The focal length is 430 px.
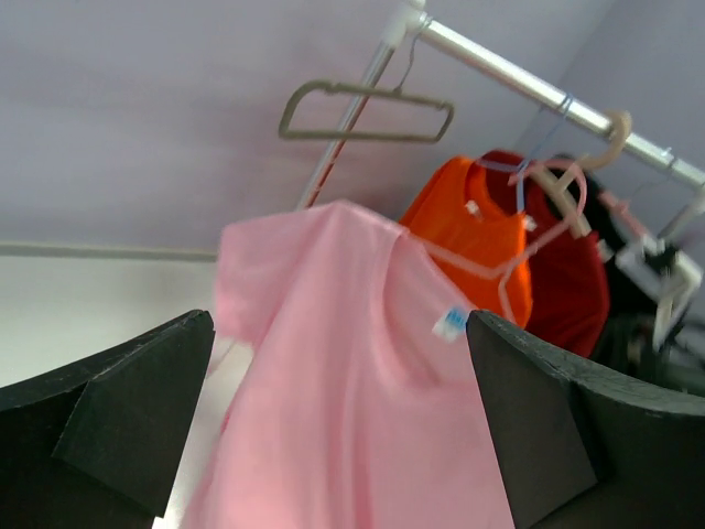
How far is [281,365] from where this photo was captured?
0.47 meters

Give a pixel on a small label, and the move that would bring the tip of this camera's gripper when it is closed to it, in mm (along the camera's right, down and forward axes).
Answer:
[451,322], offset (94, 32, 250)

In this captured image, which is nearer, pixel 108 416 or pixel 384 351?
pixel 108 416

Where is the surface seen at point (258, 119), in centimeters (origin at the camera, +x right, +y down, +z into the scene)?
(-15.2, -23.6, 67.1)

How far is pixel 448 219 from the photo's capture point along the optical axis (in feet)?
2.21

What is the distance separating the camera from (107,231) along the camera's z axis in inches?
26.96

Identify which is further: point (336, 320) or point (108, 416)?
point (336, 320)

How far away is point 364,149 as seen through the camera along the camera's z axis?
80.3cm

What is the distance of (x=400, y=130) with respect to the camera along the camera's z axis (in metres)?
0.81

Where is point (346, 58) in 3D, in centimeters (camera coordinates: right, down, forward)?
(-1.4, -33.0, 66.8)

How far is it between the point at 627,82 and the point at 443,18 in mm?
374

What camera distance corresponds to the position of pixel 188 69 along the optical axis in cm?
57.5

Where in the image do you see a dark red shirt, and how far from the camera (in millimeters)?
(573, 287), 522 millimeters

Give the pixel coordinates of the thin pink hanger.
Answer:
(468, 263)

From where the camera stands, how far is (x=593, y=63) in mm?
831

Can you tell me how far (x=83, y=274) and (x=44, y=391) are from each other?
0.65 m

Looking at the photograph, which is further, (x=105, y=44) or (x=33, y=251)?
(x=33, y=251)

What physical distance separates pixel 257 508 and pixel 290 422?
0.09 meters

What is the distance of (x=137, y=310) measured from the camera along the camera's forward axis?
24.57 inches

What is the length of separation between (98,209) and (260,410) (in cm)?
42.8
